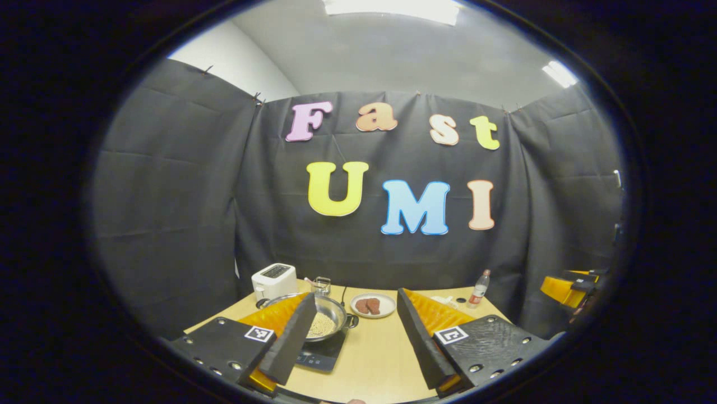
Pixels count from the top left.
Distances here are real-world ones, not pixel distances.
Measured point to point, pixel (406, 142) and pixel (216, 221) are 123.8cm apart.
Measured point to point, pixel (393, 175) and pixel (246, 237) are 103.1cm apart.
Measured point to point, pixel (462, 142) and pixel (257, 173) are 127.6cm apart.
